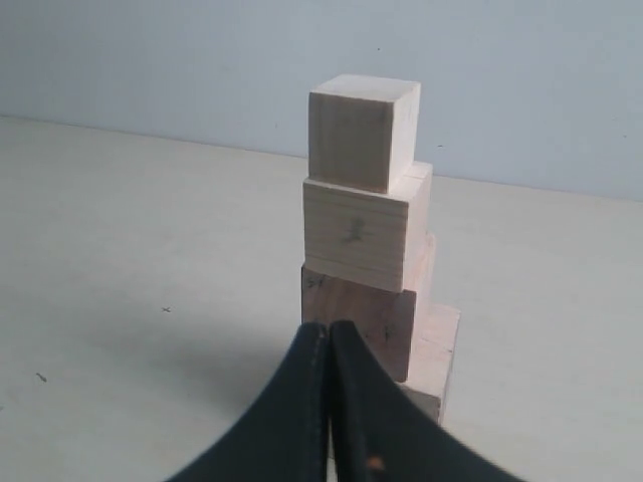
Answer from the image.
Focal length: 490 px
Subtracting the depth of the tower at x=367, y=242 from that of the spot at x=56, y=261 gives two hundred eighty-four millimetres.
